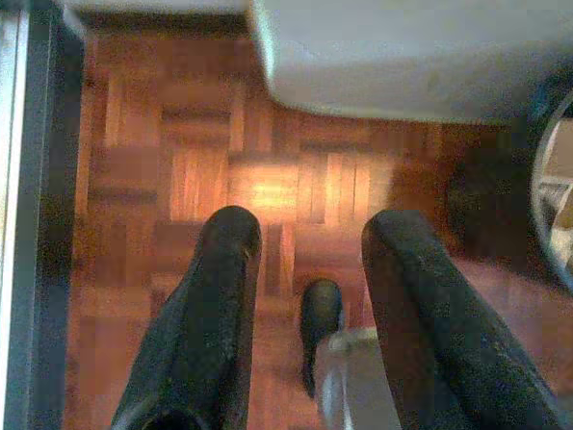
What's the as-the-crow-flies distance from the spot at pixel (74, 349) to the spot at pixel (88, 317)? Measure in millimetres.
56 mm.
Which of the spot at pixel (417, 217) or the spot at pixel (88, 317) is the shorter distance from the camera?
The spot at pixel (417, 217).
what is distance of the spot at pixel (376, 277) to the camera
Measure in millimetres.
95 mm.
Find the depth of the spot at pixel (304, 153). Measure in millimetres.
644 mm.
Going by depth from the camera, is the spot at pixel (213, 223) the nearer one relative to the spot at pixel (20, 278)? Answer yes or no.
Yes.
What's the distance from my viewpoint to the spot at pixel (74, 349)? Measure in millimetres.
644 mm.
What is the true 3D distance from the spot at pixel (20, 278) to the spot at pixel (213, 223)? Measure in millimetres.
580 mm.
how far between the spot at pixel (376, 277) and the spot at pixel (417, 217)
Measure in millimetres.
17 mm.
